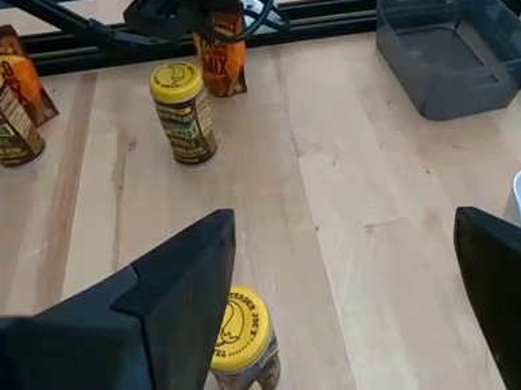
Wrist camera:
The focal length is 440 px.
If the yellow-lidded jar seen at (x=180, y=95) gets towed away from the middle of the image, which side goes last, right or left?
Answer:
Right
After mirroring the image left-to-right, is the yellow-lidded jar on the left or right side?
Answer:
Right
